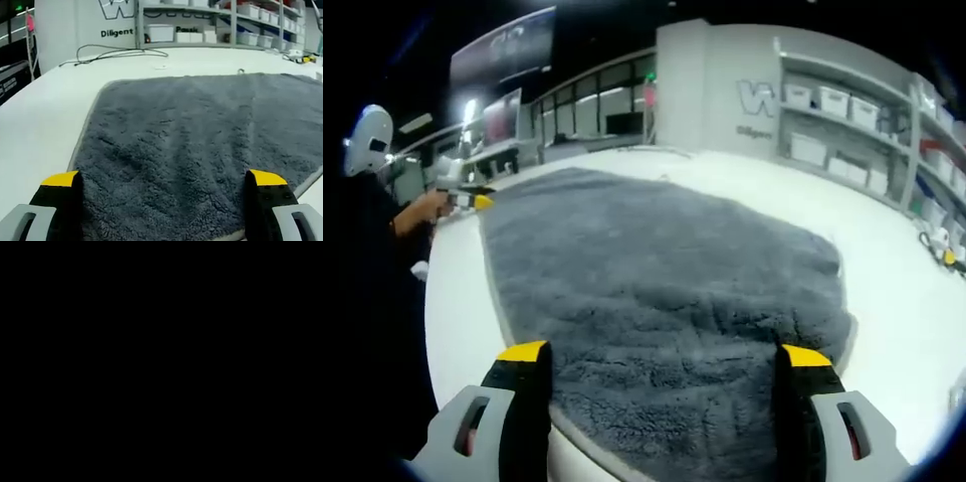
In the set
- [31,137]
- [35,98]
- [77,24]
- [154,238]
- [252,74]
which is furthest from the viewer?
[77,24]

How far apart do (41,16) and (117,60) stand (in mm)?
2314

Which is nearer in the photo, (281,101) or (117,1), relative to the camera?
(281,101)

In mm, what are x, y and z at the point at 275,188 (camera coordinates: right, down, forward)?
(68, 44, 73)

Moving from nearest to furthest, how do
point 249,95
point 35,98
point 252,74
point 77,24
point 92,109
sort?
point 92,109 < point 249,95 < point 35,98 < point 252,74 < point 77,24

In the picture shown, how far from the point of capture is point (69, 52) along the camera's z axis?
2.04 m

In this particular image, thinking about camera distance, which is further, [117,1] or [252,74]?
[117,1]

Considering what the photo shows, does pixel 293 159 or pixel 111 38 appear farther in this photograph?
pixel 111 38

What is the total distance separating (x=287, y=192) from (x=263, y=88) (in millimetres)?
294

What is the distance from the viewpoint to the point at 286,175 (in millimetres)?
107

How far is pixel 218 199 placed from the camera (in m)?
0.10

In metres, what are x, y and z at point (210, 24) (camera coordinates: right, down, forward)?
(0.955, -1.839, 2.606)

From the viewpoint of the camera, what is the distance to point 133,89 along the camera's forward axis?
11.19 inches

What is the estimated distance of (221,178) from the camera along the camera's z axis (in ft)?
0.39

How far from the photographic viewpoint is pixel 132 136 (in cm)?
17.1

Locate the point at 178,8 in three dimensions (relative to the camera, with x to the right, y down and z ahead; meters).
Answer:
(0.242, -1.574, 1.865)

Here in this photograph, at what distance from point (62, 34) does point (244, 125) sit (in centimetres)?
266.0

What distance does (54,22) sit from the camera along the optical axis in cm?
171.0

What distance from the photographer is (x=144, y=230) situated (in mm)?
84

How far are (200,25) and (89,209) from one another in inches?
125.41

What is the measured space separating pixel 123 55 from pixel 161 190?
776 millimetres

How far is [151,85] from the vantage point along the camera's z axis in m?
0.30

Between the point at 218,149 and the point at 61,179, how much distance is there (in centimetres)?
13.6
